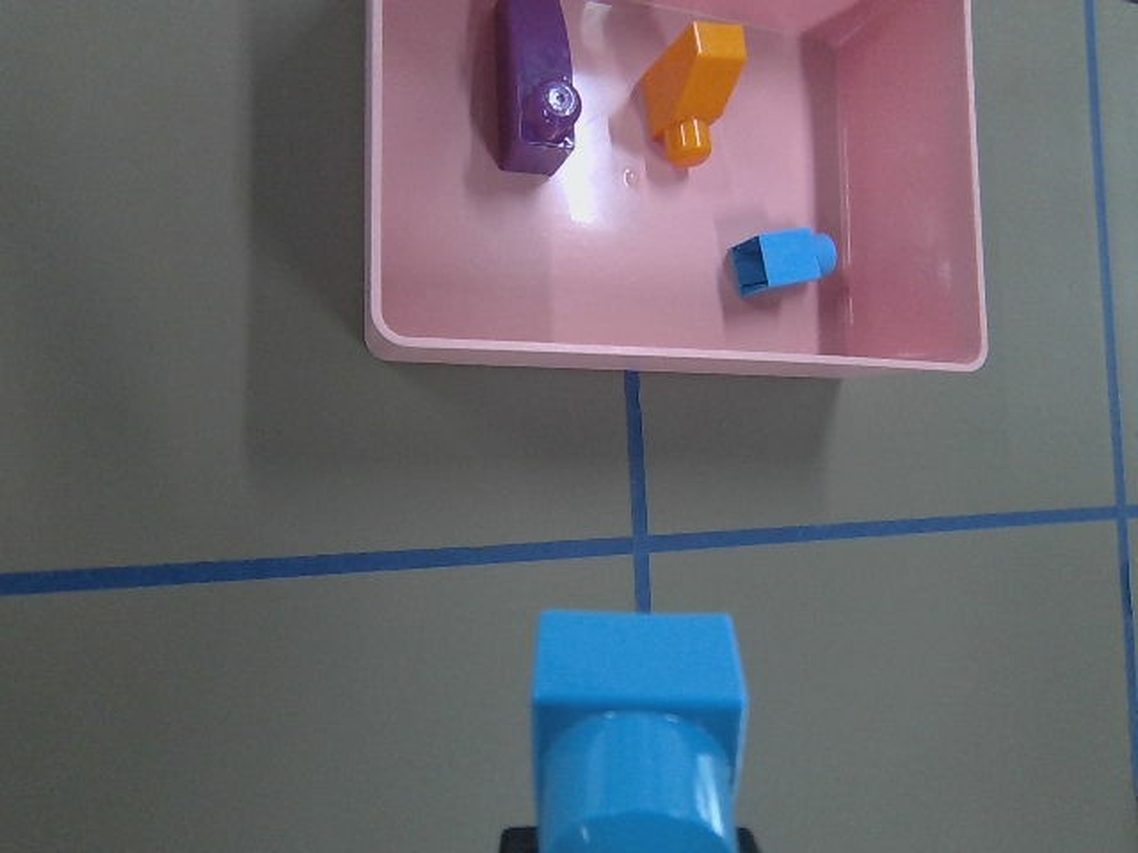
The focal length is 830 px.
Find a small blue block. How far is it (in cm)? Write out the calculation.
Position in the image: (779, 258)
Endpoints: (734, 269), (834, 246)
Size in the image = √((834 - 734)² + (269 - 246)²) = 103 px
Actual size ≈ 6.1 cm
Depth = focal length × actual size / size in the image = 830 × 6.1 / 103 = 49.2 cm
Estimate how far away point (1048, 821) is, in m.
0.567
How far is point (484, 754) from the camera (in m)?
0.431
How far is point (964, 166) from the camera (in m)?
0.449
